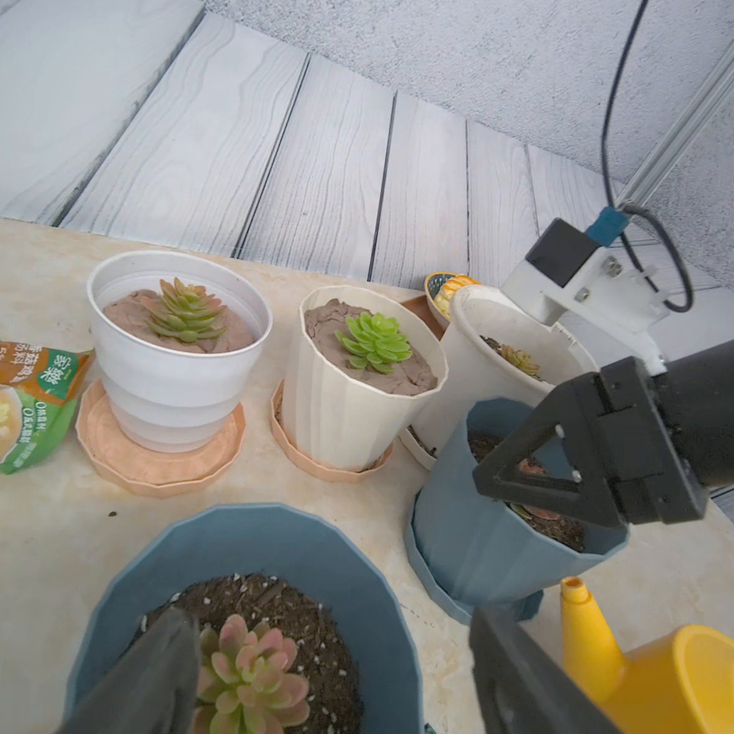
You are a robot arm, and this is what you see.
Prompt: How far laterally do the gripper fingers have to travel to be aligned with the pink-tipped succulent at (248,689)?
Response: 3.3 centimeters to the left, roughly.

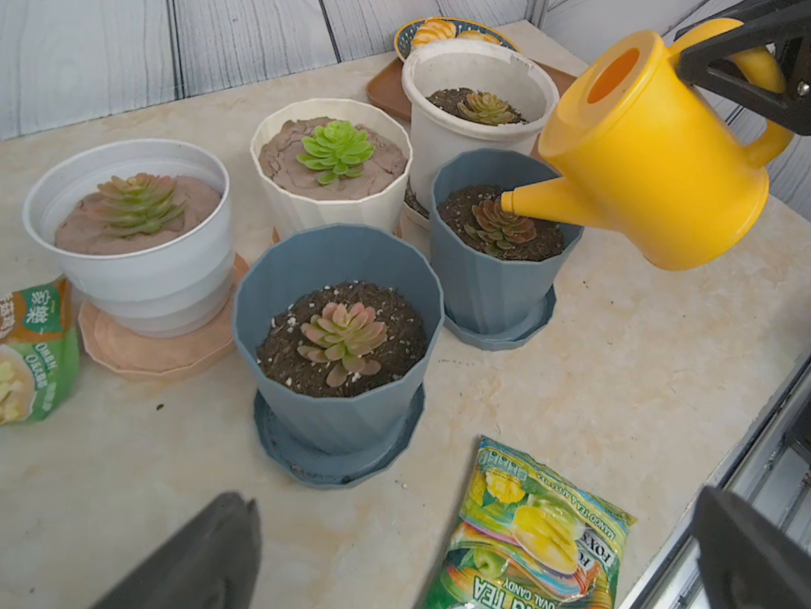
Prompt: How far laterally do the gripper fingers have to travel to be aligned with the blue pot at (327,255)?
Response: 10.4 centimeters to the left, roughly.

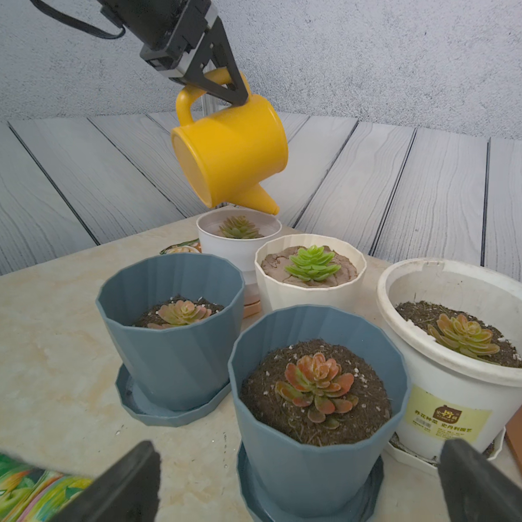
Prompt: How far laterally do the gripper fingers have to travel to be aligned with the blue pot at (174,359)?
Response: 11.6 centimeters to the left, roughly.

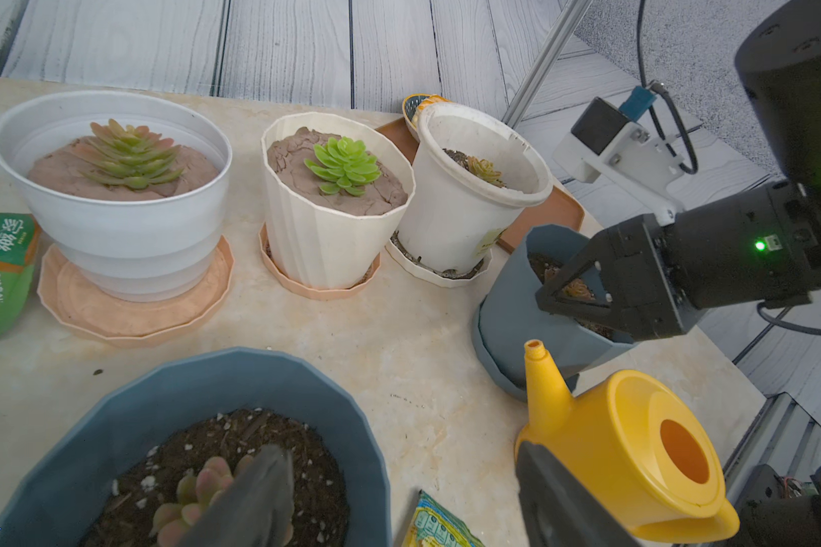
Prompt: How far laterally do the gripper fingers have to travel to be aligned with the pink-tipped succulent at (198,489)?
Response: 9.6 centimeters to the left, roughly.

